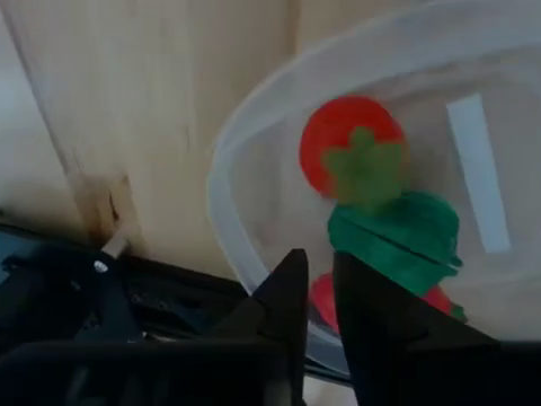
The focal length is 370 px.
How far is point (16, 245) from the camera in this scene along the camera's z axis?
0.263 m

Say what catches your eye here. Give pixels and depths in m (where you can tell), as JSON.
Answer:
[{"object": "red tomato", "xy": [352, 142], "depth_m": 0.139}, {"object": "round clear container", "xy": [260, 134]}]

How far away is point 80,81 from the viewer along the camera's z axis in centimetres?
18.7

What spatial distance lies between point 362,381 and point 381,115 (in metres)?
0.098

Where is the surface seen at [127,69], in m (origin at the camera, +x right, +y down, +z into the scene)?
(-0.068, -0.063, 0.176)

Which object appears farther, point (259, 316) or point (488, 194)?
point (488, 194)

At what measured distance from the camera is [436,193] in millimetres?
177

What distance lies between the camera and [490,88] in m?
0.141

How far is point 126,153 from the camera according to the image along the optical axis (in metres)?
0.212

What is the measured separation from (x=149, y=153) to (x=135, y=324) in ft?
0.507

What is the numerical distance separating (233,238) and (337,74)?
4.78 inches

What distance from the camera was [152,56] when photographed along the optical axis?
0.169 metres

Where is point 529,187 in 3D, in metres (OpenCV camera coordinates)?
(0.121, -0.007, 0.164)

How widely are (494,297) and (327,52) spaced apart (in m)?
0.177

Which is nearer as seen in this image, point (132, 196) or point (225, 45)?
point (225, 45)

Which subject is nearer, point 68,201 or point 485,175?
point 485,175

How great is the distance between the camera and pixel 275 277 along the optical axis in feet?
0.278

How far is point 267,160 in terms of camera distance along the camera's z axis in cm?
19.1
